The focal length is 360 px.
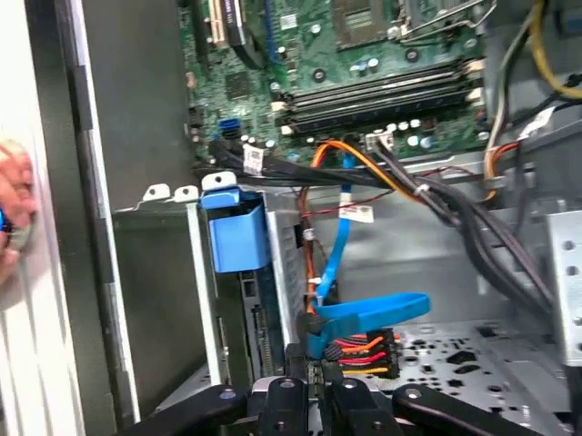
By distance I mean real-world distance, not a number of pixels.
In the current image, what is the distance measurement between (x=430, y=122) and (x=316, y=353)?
0.211m

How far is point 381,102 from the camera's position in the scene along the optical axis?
11.30 inches

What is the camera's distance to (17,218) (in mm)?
373

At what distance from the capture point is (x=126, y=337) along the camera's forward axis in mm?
176

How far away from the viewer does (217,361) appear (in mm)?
181

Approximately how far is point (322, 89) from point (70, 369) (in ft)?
1.278

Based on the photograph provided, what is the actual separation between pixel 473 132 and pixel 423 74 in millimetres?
59

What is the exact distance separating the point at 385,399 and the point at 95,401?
0.142 m

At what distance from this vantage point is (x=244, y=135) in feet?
1.008

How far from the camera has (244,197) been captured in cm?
18.1

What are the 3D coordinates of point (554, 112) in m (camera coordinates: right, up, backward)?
(0.158, 0.066, -0.213)

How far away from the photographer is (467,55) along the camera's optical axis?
276 millimetres

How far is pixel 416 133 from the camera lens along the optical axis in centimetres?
28.4

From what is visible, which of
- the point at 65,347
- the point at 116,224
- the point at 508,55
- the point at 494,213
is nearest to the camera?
the point at 116,224

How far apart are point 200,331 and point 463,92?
0.889 feet

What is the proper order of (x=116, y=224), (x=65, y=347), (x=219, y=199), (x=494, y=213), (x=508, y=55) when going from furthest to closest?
(x=65, y=347) > (x=508, y=55) > (x=494, y=213) > (x=116, y=224) > (x=219, y=199)

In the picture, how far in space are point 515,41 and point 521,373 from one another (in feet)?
0.760

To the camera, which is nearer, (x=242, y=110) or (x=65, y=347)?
(x=242, y=110)

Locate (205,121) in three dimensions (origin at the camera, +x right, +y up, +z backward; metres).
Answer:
(-0.075, 0.091, -0.325)

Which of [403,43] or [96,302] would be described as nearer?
[96,302]

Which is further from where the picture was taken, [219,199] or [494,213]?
[494,213]

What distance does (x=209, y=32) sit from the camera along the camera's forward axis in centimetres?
31.5

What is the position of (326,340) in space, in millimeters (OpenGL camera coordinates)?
(15, -48, -146)
